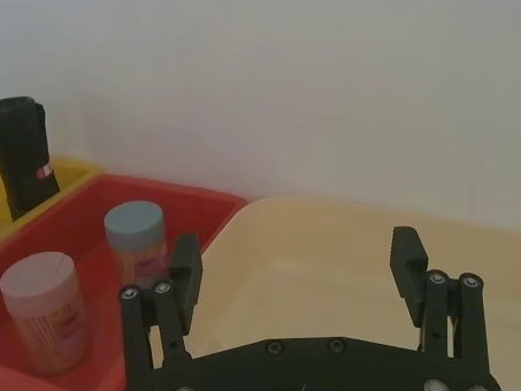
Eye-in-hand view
the pink-lidded jar @ [39, 286] long side (inches) = 3.6
3D distance between the pink-lidded jar @ [39, 286] and the slimmer black roll @ [14, 120] (inches) = 6.8
the pink-lidded jar @ [39, 286] distance from lens (inches) = 12.4
